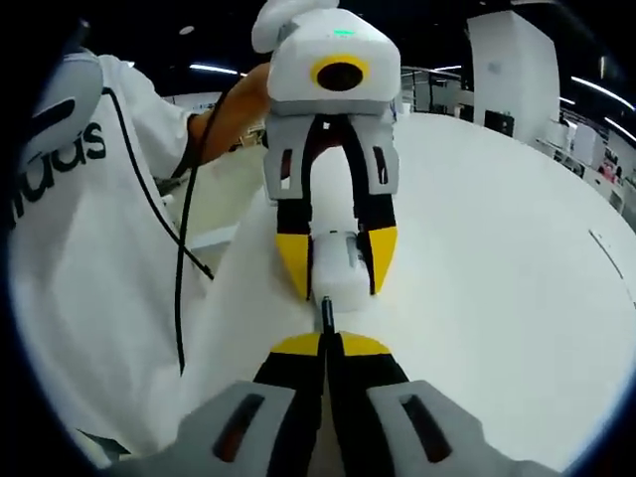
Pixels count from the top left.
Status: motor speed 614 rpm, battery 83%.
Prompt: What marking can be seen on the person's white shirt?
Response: Dark lettering, partly cut off

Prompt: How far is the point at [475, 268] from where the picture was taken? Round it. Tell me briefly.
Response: The depth is 15cm.

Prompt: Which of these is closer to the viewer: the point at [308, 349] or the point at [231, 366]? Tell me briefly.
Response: The point at [308, 349] is the nearer one.

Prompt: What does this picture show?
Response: Two grippers with yellow and black fingers meet over a white table, one holding a small white block-like object and the other a thin dark item, while a person in a white shirt stands at the left.

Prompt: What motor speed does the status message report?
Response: The reported motor speed is 614 rpm.

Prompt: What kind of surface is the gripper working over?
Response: A smooth white tabletop

